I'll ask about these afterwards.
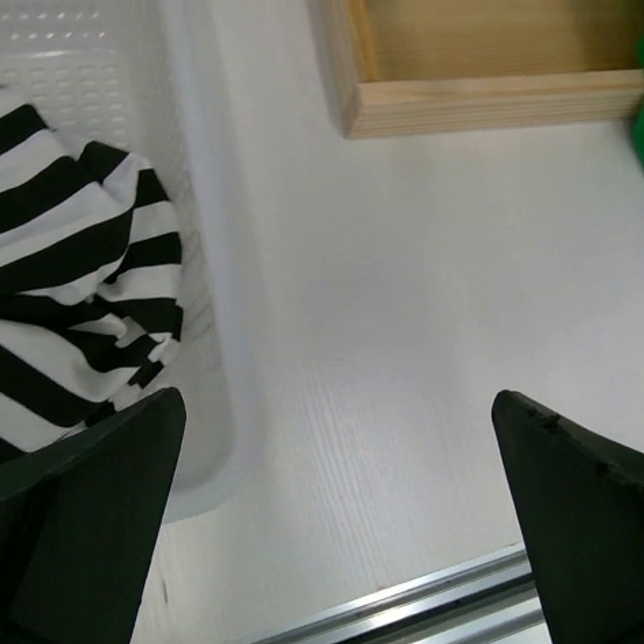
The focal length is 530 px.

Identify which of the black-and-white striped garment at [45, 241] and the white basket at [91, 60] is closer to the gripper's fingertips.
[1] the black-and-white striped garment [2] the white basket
[1] the black-and-white striped garment
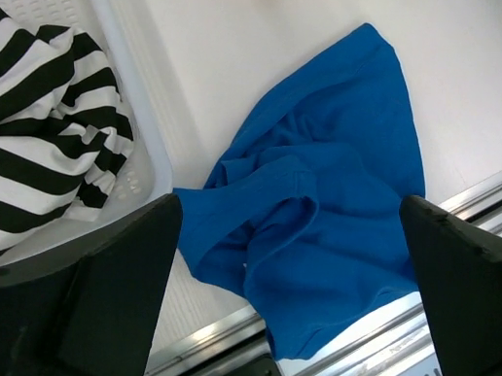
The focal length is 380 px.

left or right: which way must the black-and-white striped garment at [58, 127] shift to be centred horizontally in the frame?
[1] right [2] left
[1] right
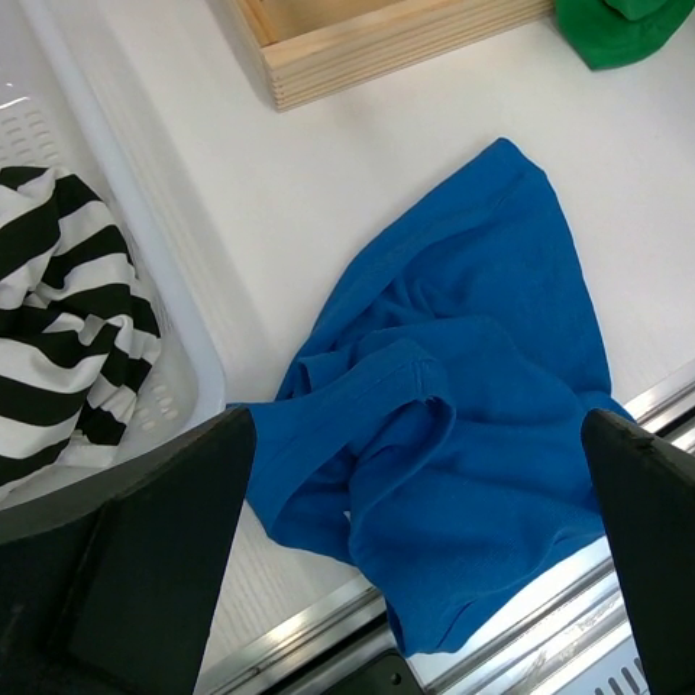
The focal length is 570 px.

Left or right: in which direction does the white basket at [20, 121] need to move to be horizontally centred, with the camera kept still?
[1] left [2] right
[2] right
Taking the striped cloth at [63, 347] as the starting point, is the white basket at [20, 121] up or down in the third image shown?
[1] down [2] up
[2] up
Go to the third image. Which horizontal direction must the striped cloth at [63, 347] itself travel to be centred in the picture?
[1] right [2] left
[1] right
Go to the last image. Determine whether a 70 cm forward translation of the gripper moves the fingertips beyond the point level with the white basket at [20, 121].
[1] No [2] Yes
[2] Yes
